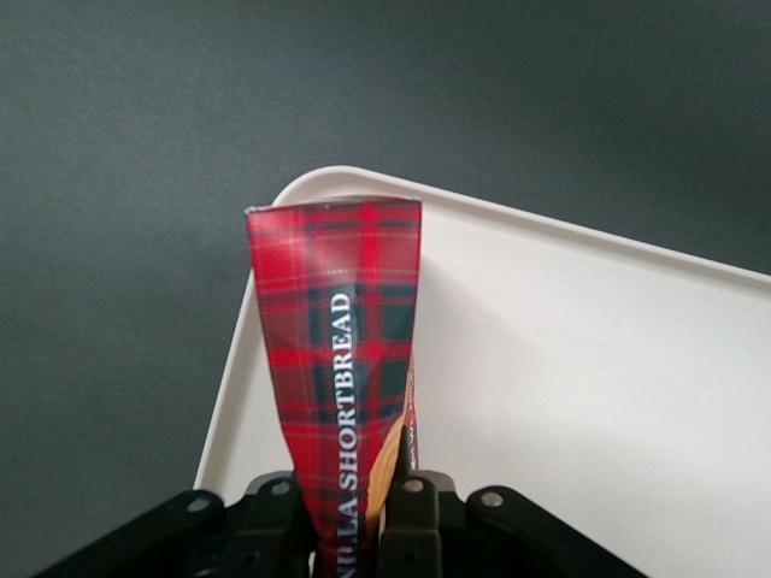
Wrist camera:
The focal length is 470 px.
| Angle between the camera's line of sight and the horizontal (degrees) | 88 |
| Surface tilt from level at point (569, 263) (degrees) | 1 |
